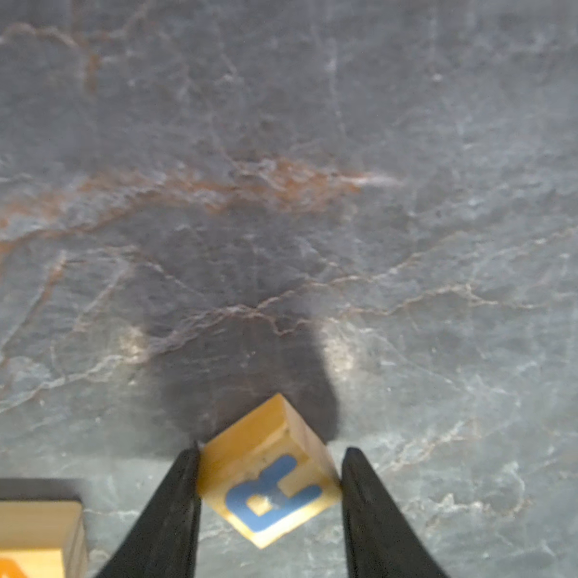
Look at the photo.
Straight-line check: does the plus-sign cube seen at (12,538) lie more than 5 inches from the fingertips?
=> No.
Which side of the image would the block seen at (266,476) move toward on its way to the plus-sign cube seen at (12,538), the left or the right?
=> left
